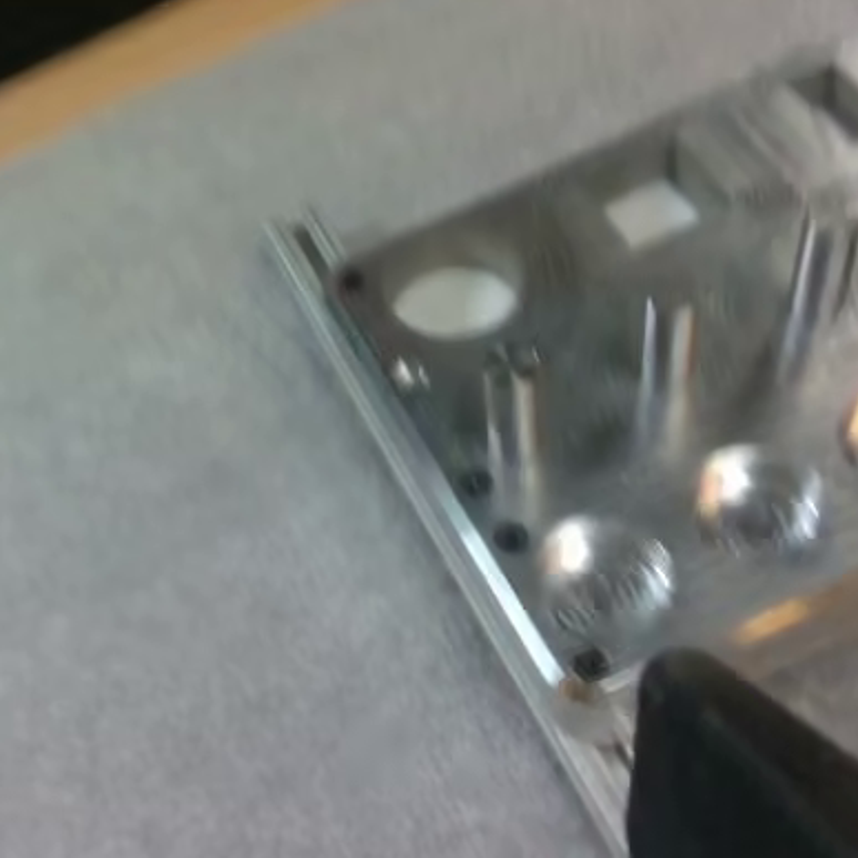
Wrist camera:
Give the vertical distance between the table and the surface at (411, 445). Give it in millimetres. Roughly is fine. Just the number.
54

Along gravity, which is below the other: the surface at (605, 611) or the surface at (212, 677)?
surface at (212, 677)

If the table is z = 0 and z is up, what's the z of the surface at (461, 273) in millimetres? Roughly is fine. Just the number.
43

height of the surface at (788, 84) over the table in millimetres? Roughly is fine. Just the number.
57

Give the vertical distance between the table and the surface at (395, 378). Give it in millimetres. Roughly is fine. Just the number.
55

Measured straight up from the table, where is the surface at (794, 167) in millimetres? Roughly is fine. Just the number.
57

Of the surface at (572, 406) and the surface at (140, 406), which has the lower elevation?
surface at (140, 406)

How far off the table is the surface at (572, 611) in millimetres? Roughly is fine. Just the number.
55

